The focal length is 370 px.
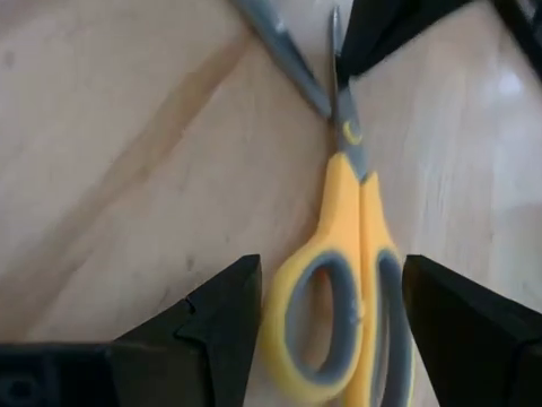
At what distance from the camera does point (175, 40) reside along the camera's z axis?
0.388 ft

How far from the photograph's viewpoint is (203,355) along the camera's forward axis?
61mm

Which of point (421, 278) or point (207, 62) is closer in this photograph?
point (421, 278)

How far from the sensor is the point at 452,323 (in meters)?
0.075

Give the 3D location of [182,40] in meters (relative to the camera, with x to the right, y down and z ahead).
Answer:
(-0.028, -0.052, 0.119)

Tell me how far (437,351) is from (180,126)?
3.62 inches

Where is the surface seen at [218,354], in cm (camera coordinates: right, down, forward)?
(-0.9, 2.8, 6.8)

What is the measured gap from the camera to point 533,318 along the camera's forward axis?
0.064 meters

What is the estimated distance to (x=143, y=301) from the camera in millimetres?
99

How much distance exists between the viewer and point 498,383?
61mm

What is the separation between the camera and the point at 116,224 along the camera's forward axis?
100mm

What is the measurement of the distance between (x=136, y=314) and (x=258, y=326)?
3.2 cm

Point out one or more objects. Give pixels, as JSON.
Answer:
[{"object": "yellow handles", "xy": [340, 300]}]

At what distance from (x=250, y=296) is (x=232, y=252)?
0.094 ft

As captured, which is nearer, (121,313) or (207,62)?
(121,313)

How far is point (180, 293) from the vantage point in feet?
0.342

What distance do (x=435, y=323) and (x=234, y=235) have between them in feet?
0.206
